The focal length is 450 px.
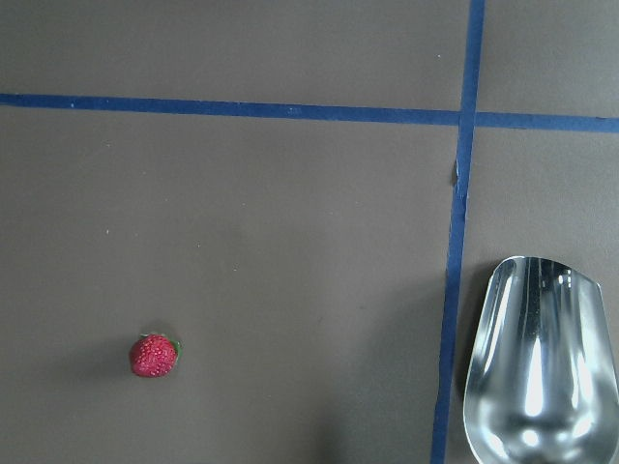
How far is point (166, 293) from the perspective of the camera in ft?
1.106

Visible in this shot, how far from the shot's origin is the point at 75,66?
330mm

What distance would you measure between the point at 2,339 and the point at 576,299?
0.425 metres

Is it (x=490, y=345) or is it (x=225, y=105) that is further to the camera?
(x=225, y=105)

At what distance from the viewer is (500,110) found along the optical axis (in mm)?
307

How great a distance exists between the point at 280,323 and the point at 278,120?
0.486 feet

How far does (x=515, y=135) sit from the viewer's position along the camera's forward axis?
1.007 feet

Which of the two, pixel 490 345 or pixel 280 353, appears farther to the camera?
pixel 280 353

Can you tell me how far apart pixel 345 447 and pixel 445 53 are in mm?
292

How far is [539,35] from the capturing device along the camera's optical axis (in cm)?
30.1

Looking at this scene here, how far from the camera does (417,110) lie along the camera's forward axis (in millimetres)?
311

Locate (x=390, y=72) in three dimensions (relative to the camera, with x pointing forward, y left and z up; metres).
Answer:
(0.311, -0.055, 0.110)

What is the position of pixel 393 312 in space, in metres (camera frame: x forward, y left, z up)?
(0.323, -0.059, -0.059)

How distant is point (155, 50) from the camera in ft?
1.065

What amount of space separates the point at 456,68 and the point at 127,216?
25.9 centimetres

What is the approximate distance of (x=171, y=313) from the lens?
0.338 metres

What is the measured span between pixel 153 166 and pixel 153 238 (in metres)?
0.053

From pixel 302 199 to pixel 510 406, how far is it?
0.653 ft

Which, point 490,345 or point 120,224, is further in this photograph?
point 120,224

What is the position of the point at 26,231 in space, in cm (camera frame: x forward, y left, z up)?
(34.3, 21.8, -0.1)

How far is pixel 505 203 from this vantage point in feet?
1.019
